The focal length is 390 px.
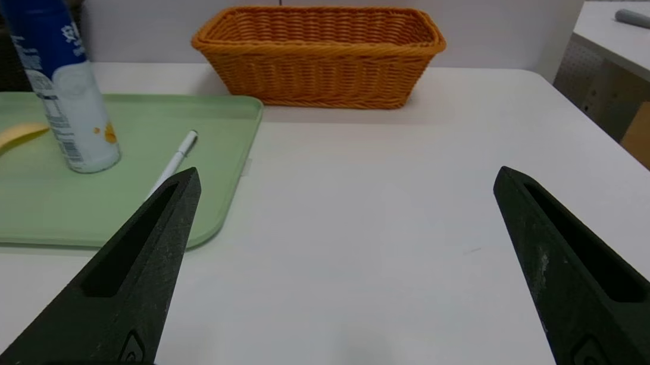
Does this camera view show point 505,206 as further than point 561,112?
No

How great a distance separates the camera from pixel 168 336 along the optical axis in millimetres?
232

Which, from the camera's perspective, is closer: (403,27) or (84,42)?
(403,27)

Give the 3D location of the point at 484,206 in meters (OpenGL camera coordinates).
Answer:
(0.139, -0.021, -0.342)

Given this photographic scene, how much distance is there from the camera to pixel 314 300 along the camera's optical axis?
10.13 inches

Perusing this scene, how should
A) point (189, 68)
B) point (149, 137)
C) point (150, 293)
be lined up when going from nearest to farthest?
point (150, 293)
point (149, 137)
point (189, 68)

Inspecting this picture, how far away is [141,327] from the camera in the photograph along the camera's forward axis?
0.249ft

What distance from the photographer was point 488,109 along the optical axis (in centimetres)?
50.4

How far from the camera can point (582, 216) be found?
0.334 m

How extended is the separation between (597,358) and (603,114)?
1.030m

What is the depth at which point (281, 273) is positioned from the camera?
27.6 centimetres

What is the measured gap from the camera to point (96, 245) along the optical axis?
0.943 ft

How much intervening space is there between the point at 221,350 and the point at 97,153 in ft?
0.801

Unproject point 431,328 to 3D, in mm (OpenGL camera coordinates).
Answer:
(67, -92, -241)

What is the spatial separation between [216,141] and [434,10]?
38.9 cm

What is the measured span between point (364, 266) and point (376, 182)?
107 millimetres

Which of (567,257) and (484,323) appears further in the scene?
(484,323)

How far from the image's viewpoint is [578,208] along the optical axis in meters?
0.343

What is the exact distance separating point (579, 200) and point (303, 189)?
24.9cm

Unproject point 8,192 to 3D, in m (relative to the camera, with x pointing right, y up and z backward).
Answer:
(-0.292, -0.009, -0.343)

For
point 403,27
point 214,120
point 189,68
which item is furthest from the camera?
point 189,68

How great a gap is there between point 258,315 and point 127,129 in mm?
309

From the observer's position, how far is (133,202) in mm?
335
